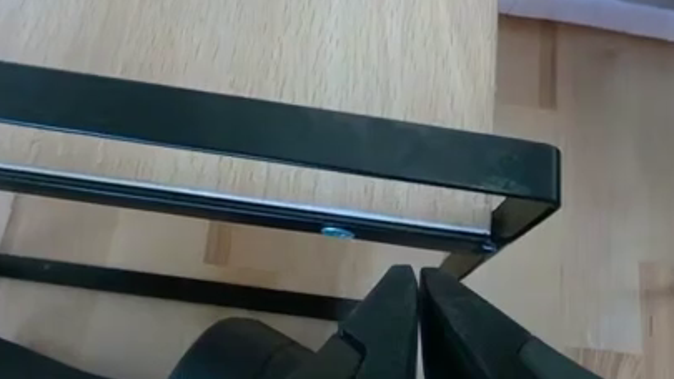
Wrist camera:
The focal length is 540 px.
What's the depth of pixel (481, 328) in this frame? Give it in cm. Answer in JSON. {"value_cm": 7.5}
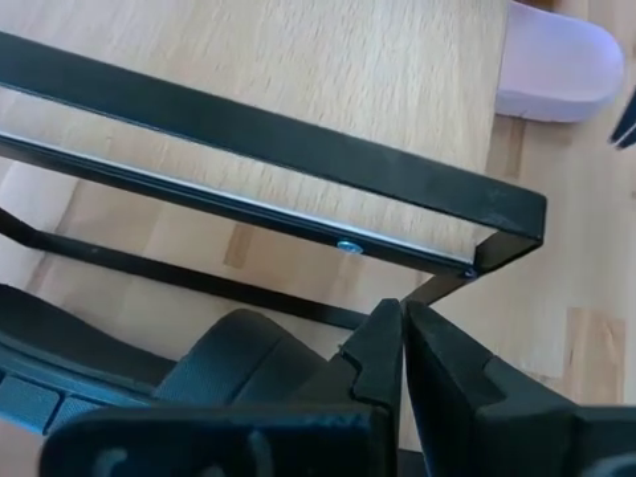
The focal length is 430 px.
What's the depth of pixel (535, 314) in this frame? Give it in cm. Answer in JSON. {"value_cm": 25.5}
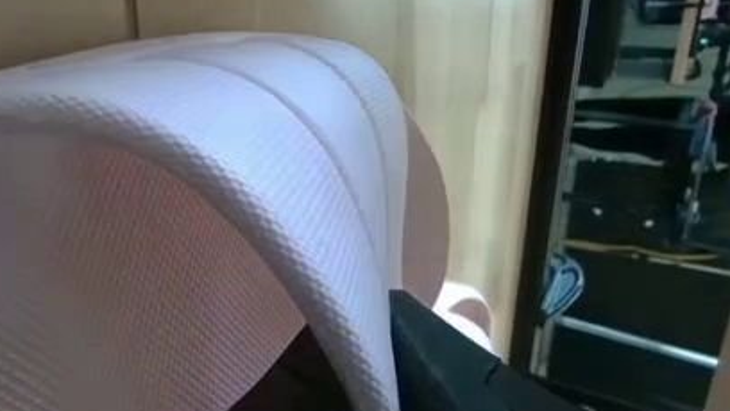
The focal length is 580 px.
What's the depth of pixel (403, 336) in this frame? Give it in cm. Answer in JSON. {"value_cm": 8.5}
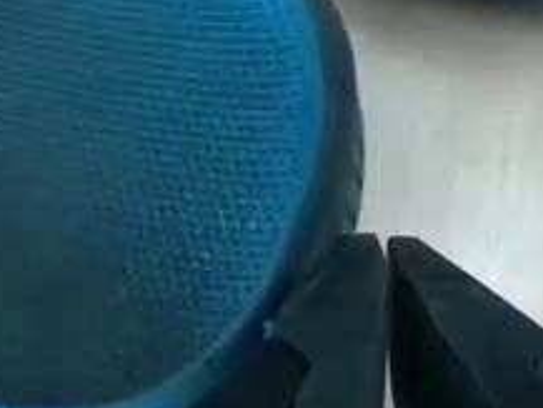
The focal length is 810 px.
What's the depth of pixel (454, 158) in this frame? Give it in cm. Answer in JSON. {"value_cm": 13.6}
